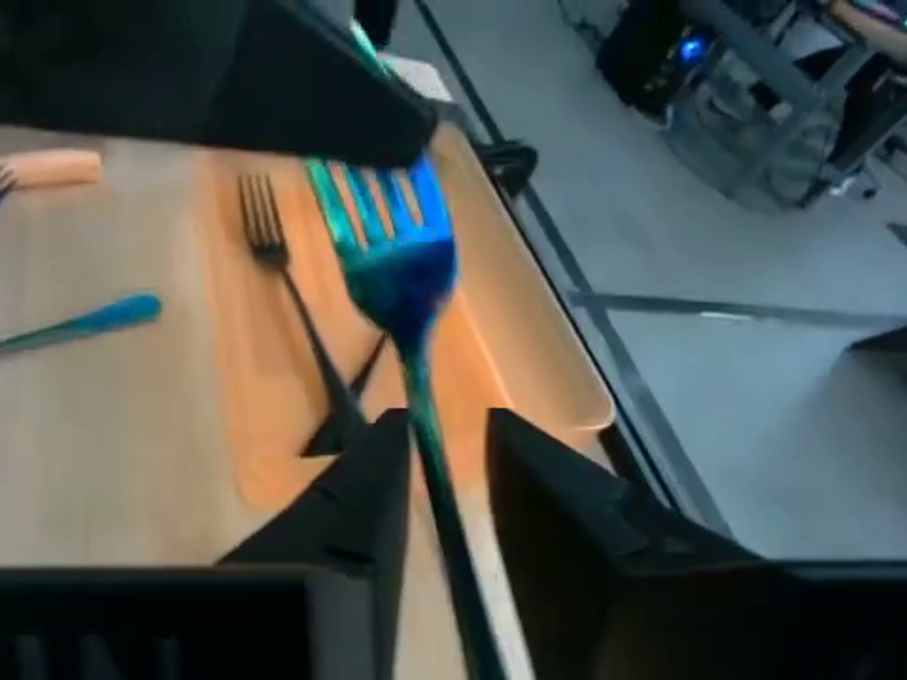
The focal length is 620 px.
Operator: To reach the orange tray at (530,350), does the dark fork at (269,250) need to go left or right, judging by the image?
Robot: Right
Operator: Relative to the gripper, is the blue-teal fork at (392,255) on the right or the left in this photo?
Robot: Left
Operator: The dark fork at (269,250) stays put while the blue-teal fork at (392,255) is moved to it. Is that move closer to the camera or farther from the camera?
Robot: Farther
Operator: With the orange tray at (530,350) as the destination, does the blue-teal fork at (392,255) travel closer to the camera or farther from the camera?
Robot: Farther
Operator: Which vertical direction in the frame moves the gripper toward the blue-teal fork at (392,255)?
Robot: Up
